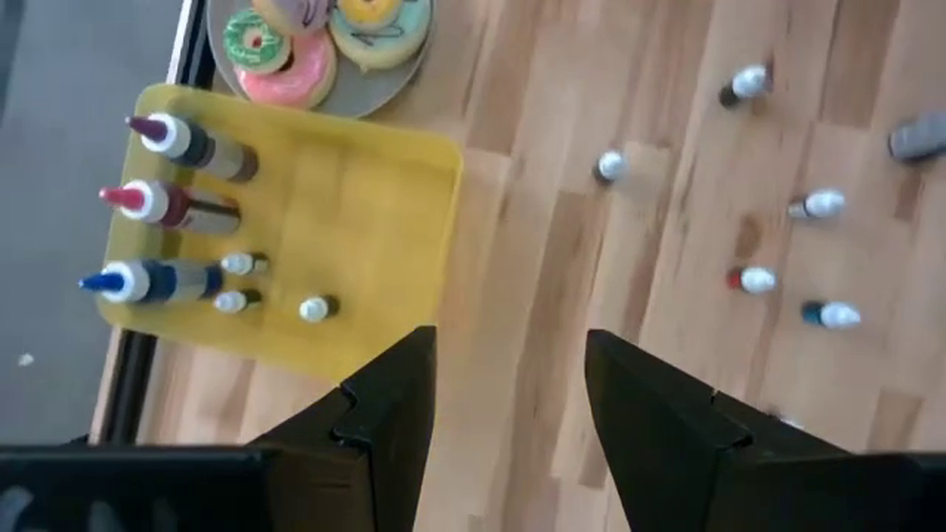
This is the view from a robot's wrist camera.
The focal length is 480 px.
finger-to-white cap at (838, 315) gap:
322 millimetres.
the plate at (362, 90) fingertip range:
351 millimetres.
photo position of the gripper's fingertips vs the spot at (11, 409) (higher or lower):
Higher.
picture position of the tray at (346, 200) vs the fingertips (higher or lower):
Higher.
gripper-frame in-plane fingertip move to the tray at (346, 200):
122 millimetres to the left / 27 millimetres down.
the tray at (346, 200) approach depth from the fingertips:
305 millimetres.
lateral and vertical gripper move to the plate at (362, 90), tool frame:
107 millimetres to the left / 60 millimetres up.
